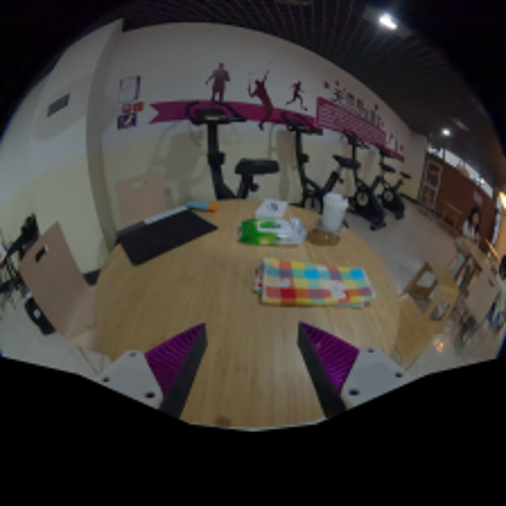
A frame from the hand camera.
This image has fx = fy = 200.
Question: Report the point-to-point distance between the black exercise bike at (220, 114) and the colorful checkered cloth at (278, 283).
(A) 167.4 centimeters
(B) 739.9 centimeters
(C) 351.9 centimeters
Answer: A

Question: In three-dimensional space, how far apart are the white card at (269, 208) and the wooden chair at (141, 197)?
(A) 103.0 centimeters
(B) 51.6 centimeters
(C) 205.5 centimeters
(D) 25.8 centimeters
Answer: A

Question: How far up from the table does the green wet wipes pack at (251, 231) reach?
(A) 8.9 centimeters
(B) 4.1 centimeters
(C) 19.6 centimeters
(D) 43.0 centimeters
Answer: B

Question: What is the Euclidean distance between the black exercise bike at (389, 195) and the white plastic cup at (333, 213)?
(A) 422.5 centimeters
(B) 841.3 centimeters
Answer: A

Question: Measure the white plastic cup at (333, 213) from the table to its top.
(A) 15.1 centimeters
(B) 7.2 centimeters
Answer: A

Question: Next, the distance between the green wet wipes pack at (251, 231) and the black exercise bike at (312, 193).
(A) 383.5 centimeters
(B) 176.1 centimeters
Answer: B

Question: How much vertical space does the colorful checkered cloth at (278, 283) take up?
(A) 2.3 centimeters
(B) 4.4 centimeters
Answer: A

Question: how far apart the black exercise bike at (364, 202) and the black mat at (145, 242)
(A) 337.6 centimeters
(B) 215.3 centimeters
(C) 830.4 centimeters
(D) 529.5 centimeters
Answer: A

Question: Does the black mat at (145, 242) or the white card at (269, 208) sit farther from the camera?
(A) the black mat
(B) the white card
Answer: B

